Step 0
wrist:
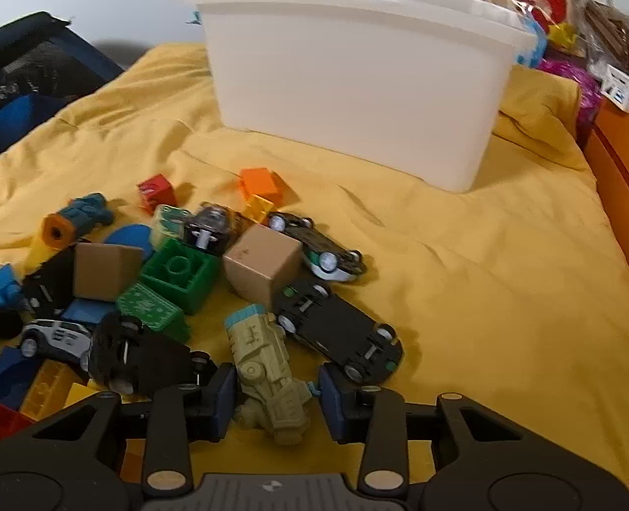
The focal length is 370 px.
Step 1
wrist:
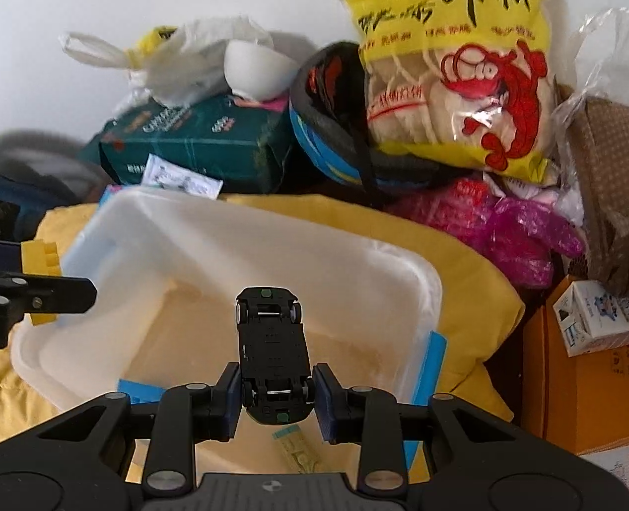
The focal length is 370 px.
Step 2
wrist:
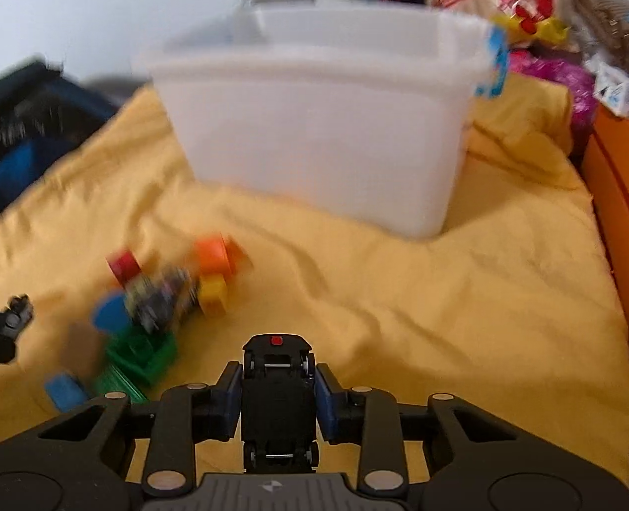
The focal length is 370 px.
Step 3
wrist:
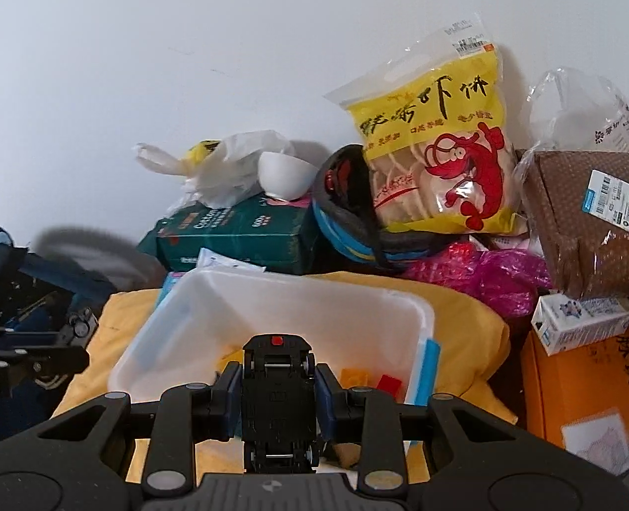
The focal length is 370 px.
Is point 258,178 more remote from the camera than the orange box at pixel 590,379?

yes

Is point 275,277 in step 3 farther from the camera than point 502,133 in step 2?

yes

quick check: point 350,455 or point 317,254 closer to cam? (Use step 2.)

point 350,455

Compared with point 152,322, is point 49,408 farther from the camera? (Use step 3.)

yes

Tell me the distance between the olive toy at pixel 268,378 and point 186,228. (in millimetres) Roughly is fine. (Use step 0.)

approx. 98 mm

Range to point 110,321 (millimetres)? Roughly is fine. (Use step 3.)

approx. 509 mm

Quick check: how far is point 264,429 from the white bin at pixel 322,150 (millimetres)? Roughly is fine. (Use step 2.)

approx. 185 mm

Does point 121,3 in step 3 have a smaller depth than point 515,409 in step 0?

no

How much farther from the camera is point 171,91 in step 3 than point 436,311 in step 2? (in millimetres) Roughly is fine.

403 mm

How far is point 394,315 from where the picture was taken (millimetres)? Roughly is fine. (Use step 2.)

approx. 213 mm

